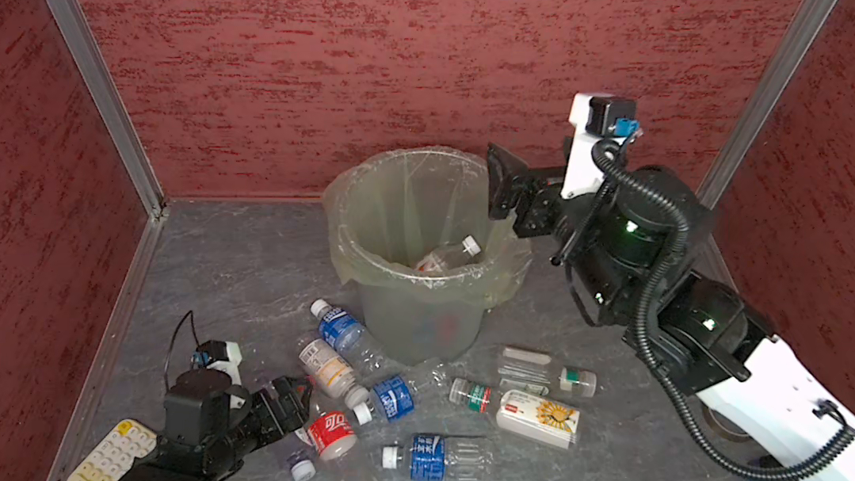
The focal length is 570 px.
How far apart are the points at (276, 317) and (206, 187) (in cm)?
38.6
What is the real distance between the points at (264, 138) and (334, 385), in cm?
52.4
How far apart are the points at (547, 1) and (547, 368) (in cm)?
59.9
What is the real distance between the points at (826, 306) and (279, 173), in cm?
101.9
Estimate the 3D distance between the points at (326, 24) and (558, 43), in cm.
39.1
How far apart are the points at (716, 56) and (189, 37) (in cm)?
91.0
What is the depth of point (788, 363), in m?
0.439
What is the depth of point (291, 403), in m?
0.714
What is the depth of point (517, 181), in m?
0.523
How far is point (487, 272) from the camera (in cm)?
76.8
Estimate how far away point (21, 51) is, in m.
0.847
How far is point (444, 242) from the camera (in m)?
1.047
